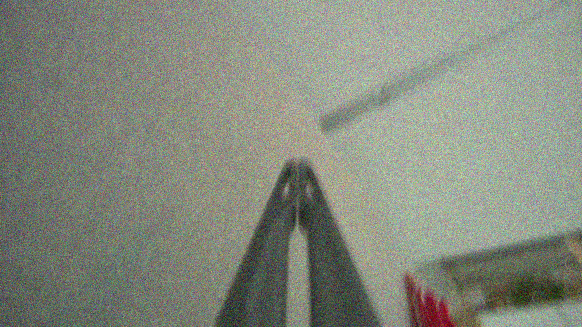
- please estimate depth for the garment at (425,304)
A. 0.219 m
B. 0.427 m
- B. 0.427 m
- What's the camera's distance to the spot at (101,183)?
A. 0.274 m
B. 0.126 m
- B. 0.126 m
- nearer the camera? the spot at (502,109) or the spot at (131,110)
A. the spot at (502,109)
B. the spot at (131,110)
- B. the spot at (131,110)
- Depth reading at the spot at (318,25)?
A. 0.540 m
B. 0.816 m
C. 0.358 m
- A. 0.540 m
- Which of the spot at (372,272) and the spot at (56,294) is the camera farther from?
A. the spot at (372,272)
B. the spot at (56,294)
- A. the spot at (372,272)
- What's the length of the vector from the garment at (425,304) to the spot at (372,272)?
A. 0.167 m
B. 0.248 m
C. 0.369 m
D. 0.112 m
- A. 0.167 m
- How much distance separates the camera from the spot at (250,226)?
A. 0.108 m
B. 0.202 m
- B. 0.202 m
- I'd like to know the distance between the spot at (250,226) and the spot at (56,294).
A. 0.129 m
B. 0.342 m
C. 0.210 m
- A. 0.129 m
